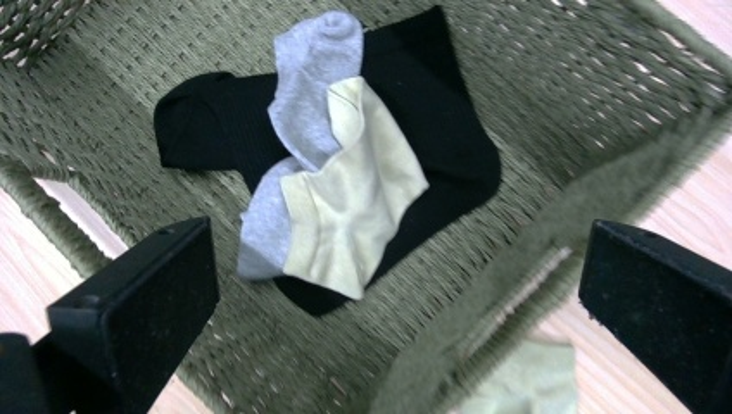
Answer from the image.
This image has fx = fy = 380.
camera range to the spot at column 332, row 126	0.255 m
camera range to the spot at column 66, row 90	0.305 m
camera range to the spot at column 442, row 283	0.269 m
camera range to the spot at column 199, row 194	0.290 m
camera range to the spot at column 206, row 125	0.277 m
